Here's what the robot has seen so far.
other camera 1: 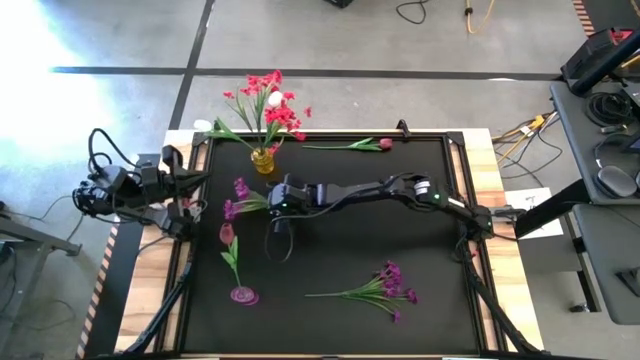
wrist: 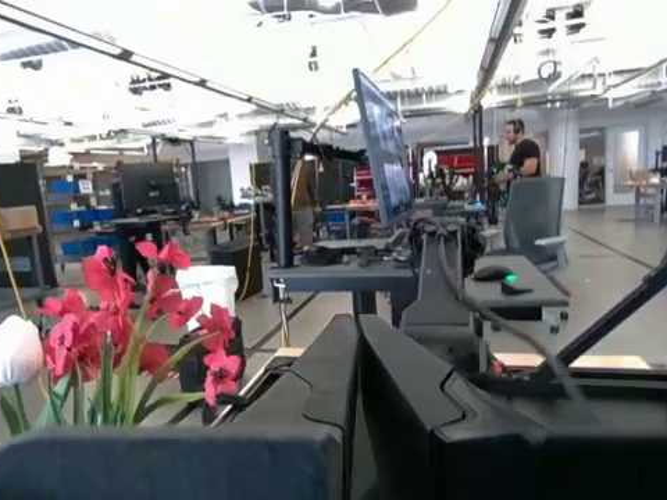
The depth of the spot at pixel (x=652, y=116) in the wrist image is 522 cm.
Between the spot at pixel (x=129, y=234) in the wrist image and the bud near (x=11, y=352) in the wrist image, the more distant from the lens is the spot at pixel (x=129, y=234) in the wrist image.
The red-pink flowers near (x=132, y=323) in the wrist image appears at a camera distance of 29 cm.
